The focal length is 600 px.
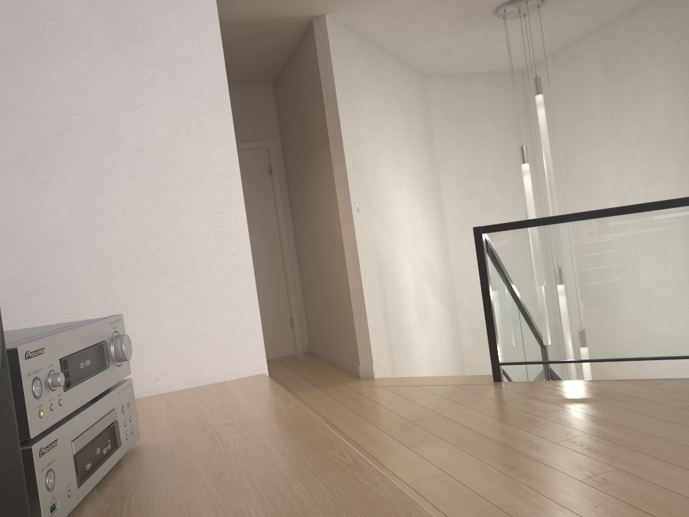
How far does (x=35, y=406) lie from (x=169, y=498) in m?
0.16

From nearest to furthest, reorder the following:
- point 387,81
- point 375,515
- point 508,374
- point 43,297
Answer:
point 375,515 → point 43,297 → point 508,374 → point 387,81

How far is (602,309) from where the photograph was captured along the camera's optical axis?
353cm

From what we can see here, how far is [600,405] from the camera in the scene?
306cm

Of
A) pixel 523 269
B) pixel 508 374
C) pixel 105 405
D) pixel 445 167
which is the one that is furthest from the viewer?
pixel 445 167

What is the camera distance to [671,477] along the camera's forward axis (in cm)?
214

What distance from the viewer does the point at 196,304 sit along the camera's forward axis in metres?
1.14

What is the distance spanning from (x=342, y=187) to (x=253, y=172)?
1.65 meters

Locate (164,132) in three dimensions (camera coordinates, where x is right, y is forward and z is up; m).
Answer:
(-0.34, 1.13, 0.24)

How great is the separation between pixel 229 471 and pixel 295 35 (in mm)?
4533

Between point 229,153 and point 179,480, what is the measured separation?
69 cm

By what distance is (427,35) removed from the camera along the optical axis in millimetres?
5127

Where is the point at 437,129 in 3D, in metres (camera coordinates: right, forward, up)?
(1.00, 6.42, 1.39)

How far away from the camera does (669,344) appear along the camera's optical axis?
338cm

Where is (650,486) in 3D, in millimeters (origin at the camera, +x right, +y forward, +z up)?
(1074, 2095, -800)

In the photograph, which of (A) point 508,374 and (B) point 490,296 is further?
(A) point 508,374

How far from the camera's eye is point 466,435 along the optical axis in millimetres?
2880

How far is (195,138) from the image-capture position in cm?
115

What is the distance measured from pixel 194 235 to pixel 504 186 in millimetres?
5944

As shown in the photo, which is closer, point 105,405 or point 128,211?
point 105,405

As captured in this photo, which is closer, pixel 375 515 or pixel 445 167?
pixel 375 515

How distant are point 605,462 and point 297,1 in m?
3.38

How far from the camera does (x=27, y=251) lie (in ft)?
3.45
